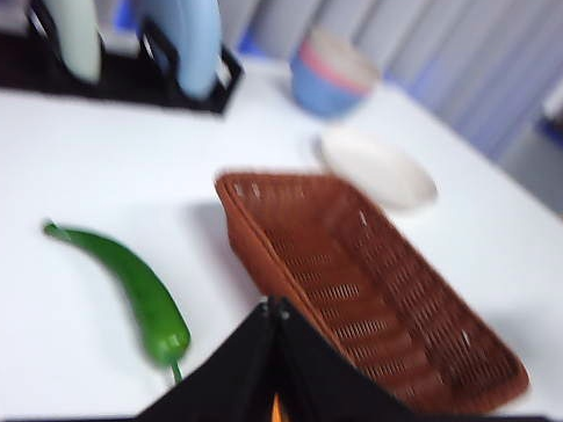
Operator: Give me the depth of the green cucumber.
Robot: 399 millimeters
Operator: Give me the depth of the basket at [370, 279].
Robot: 535 millimeters
Operator: From the jaws, how far left or right is the green cucumber?
Robot: left by 107 millimeters
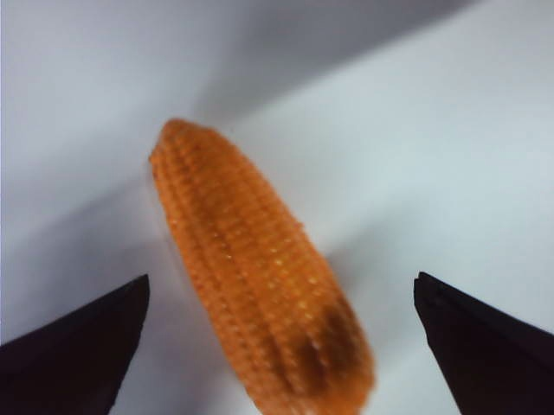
Operator: Give me the depth of the corn at [260, 277].
Robot: 143 millimeters
Operator: From the jaws, how far left or right is the corn at [260, 277]?
Robot: left by 8 millimeters
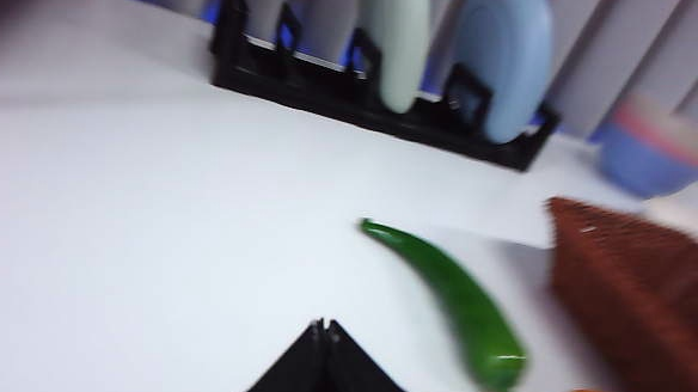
Operator: Give me the depth of the green cucumber at [454, 301].
Robot: 348 millimeters
Operator: From the jaws, how far left or right is the green cucumber at [454, 301]?
Robot: right by 84 millimeters
